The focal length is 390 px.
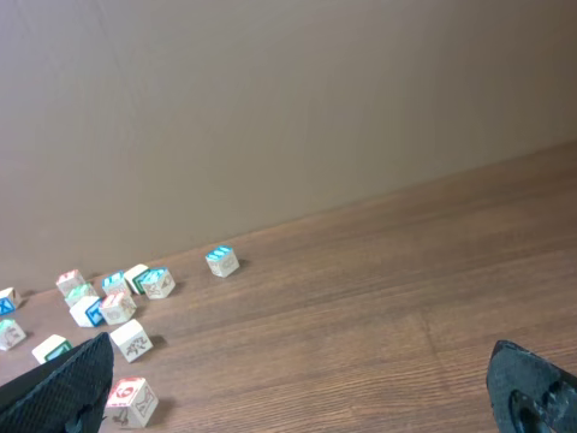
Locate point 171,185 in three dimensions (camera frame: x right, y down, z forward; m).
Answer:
(-0.186, -0.049, 0.626)

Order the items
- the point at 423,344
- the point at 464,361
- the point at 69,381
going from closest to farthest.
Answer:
the point at 69,381
the point at 464,361
the point at 423,344

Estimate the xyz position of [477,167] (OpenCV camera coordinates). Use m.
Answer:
(0.308, -0.079, 0.621)

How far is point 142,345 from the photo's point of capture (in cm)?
44.5

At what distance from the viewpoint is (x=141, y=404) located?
13.71 inches

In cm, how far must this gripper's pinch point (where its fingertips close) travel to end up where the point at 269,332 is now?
33.1

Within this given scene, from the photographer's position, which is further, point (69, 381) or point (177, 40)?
point (177, 40)

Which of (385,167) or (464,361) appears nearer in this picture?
(464,361)

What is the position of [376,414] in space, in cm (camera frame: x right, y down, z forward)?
(6.7, 14.9, 29.1)

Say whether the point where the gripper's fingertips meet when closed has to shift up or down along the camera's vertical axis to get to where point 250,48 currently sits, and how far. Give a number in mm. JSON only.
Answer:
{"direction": "up", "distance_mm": 269}

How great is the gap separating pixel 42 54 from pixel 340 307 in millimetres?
526

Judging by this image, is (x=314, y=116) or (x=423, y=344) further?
(x=314, y=116)

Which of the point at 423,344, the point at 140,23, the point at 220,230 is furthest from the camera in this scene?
the point at 220,230

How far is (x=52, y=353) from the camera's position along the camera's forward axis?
1.496ft

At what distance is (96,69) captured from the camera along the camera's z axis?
554mm

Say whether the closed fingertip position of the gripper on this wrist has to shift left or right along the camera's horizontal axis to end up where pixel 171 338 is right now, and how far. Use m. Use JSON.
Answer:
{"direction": "left", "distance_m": 0.139}

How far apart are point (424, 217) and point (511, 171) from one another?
6.74 inches

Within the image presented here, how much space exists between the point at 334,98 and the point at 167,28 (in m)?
0.250

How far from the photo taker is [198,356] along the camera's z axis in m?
0.414

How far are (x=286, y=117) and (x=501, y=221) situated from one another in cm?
32.7

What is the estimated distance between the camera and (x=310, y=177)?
62.3 cm

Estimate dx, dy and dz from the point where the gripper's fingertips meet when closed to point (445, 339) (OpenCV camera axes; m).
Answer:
(0.134, 0.073, 0.239)

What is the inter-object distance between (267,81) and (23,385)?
542mm

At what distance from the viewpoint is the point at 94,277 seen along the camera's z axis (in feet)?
2.256

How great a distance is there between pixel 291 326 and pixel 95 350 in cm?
33.8

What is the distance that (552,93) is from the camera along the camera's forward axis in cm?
57.5

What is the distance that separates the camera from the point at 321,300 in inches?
17.23
